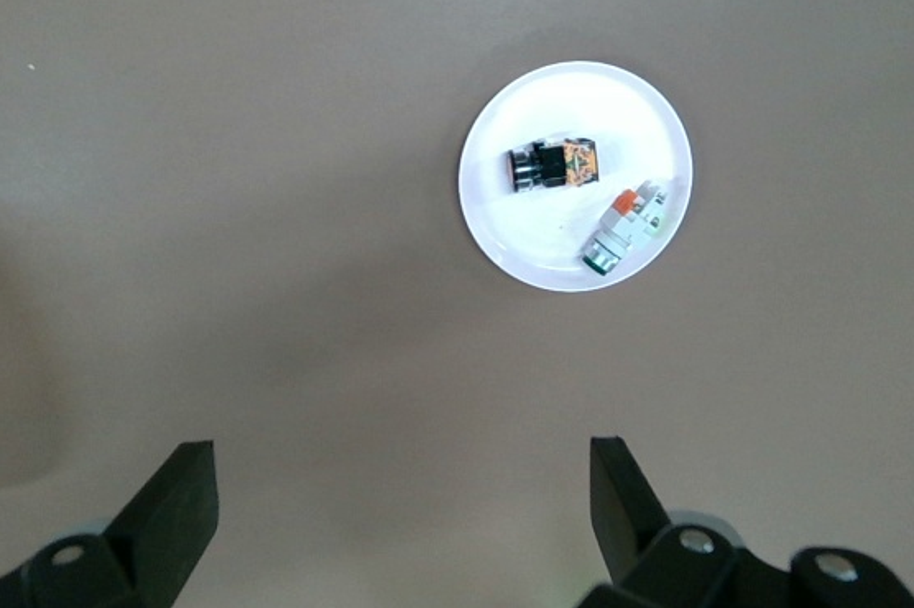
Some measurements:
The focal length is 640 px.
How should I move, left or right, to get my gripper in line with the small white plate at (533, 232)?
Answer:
right
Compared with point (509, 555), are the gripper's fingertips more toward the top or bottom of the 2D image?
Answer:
top
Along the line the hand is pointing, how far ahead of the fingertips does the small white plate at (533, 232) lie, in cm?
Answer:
36.7 centimeters
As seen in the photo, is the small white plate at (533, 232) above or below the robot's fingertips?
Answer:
above
